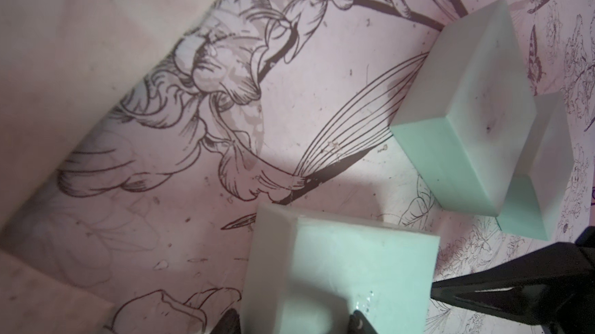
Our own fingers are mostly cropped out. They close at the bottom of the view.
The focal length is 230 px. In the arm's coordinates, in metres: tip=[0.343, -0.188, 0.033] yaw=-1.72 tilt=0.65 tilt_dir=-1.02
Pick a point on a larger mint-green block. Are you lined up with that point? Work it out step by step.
Larger mint-green block: at (530, 212)
Spot straight below the gripper: (294, 323)
Offset right in the picture ≈ 0.239 m
Offset up in the picture ≈ 0.028 m
Picture right, in the arm's axes = (cos(yaw), sin(yaw)) = (cos(-1.72), sin(-1.72)) = (-0.149, -0.989)
Picture up, in the arm's axes = (-sin(yaw), cos(yaw)) = (0.989, -0.149)
Move = offset right · picture right + offset up · picture up = 0.239 · (-0.149, -0.989) + 0.028 · (0.989, -0.149) = (-0.008, -0.241) m
Target = tip + move = (0.343, -0.188) + (-0.008, -0.241) = (0.335, -0.429) m
Length of the move = √((-0.008)² + (-0.241)²) = 0.241 m
Lined up (within 0.02 m)? 0.241 ≥ 0.02, so no
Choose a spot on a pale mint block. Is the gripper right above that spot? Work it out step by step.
Pale mint block: at (467, 112)
Spot straight below the gripper: (294, 323)
Offset right in the picture ≈ 0.101 m
Offset up in the picture ≈ 0.091 m
Picture right, in the arm's axes = (cos(yaw), sin(yaw)) = (cos(-1.72), sin(-1.72)) = (-0.149, -0.989)
Picture up, in the arm's axes = (-sin(yaw), cos(yaw)) = (0.989, -0.149)
Move = offset right · picture right + offset up · picture up = 0.101 · (-0.149, -0.989) + 0.091 · (0.989, -0.149) = (0.075, -0.113) m
Target = tip + move = (0.343, -0.188) + (0.075, -0.113) = (0.418, -0.301) m
Length of the move = √(0.075² + (-0.113)²) = 0.136 m
Lined up (within 0.02 m)? 0.136 ≥ 0.02, so no
